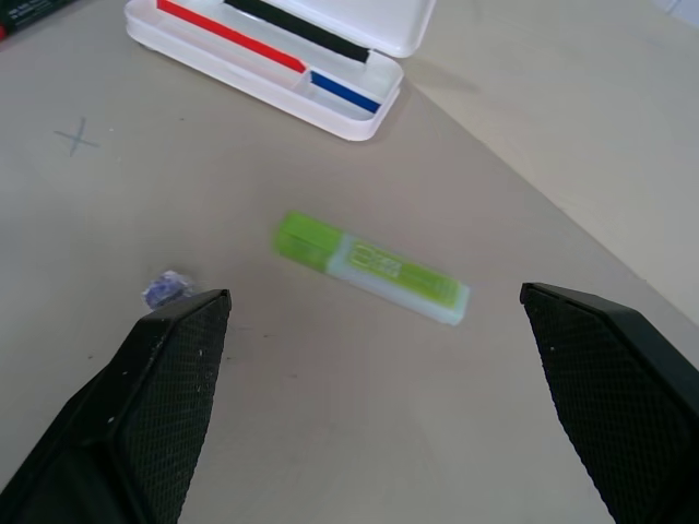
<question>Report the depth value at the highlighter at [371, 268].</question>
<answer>222 mm</answer>
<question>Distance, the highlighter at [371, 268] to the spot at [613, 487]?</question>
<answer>159 mm</answer>
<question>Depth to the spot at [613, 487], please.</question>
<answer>69 mm</answer>
